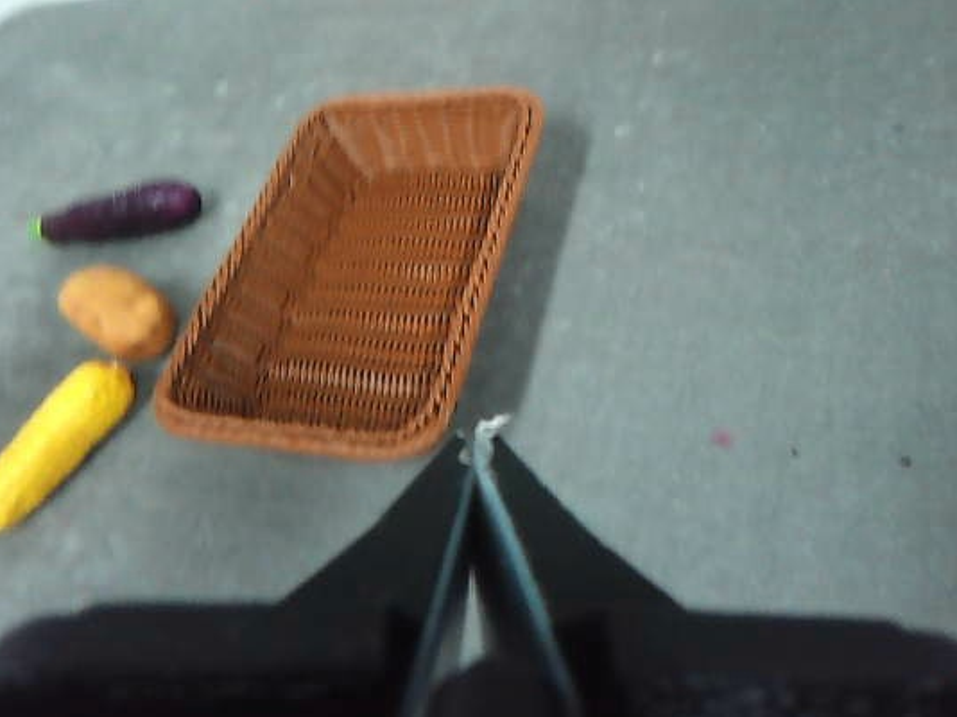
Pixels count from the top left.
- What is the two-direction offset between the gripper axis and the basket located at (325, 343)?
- You'd move 10.8 centimeters left and 15.7 centimeters down.
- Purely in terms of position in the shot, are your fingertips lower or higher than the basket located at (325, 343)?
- The fingertips are lower in the shot.
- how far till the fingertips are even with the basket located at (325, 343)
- Estimated 38.5 centimeters.
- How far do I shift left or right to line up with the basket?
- It's 10.8 centimeters left.
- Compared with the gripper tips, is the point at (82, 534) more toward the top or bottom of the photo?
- The point at (82, 534) is closer to the bottom edge than the gripper tips.
